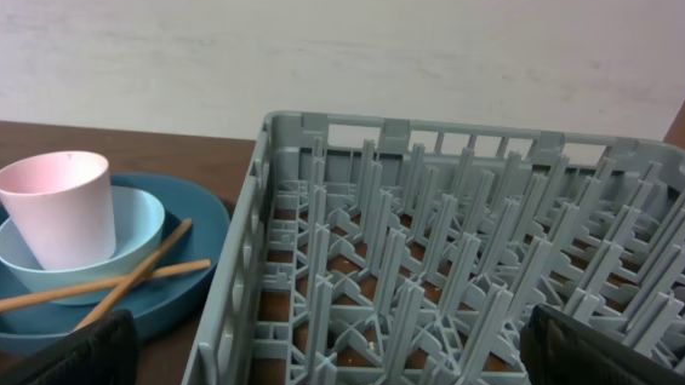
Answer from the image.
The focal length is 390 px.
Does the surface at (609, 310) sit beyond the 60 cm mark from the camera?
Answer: Nope
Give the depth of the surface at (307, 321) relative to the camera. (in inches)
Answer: 11.6 in
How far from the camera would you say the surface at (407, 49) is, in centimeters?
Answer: 55.9 cm
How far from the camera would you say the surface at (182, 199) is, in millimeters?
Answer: 382 mm
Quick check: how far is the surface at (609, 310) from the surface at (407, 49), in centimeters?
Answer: 39.7 cm
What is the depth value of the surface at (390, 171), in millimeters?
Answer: 459 mm
